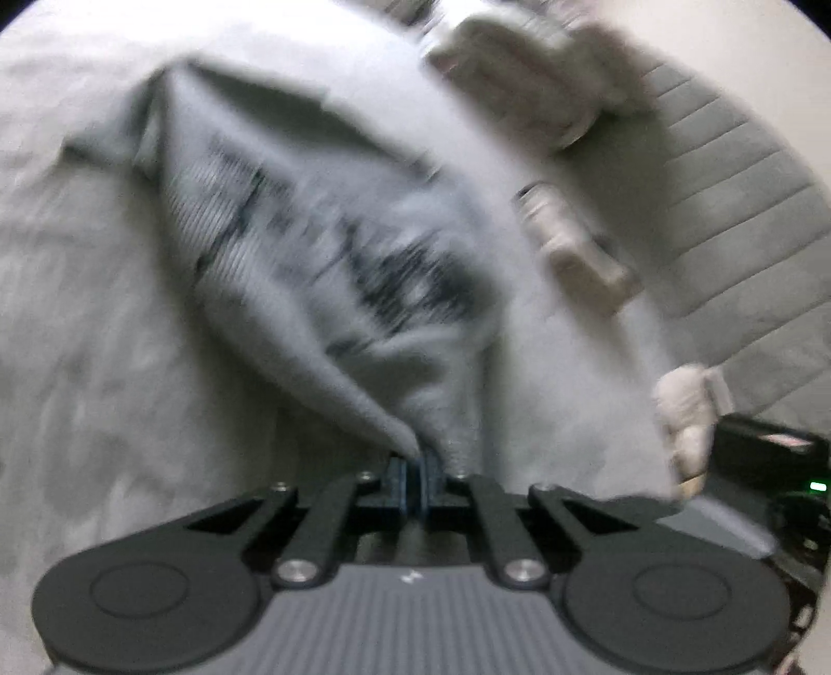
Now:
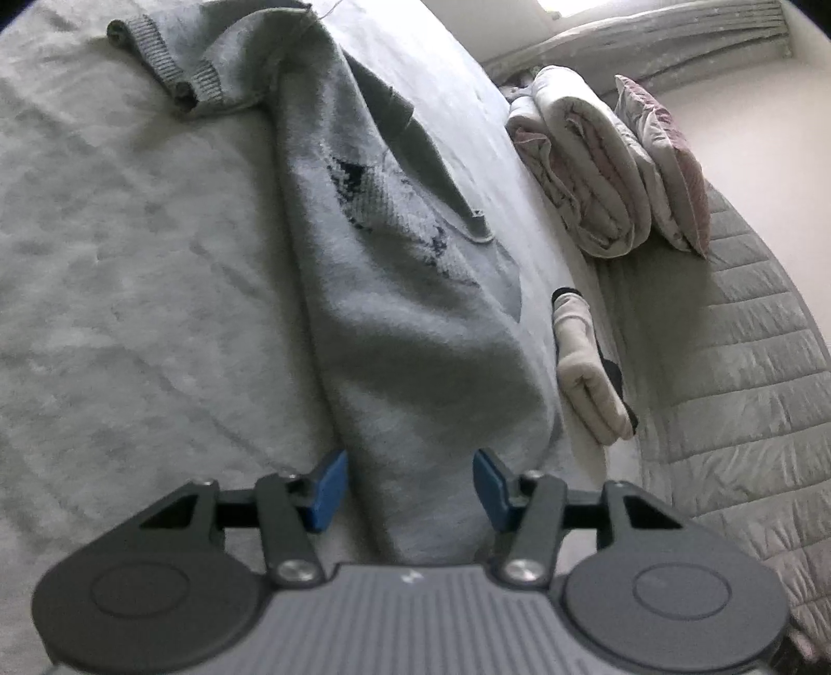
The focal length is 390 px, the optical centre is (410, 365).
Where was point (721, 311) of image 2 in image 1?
[688, 160]
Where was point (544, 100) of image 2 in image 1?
[448, 28]
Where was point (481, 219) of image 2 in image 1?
[423, 158]
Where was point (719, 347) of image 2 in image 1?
[699, 193]
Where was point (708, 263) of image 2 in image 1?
[661, 119]
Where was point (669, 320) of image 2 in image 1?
[644, 182]
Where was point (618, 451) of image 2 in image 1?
[634, 314]
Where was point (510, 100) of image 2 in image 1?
[423, 35]
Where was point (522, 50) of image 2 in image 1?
out of view
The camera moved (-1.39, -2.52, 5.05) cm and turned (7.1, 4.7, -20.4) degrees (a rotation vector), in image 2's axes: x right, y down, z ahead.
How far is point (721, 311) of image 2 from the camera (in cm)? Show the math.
In image 1: (688, 160)
Lens distortion: too large to triangulate
Estimated depth ≈ 77.1 cm
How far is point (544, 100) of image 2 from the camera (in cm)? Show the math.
In image 1: (448, 28)
Lens distortion: too large to triangulate
Estimated depth ≈ 74.8 cm
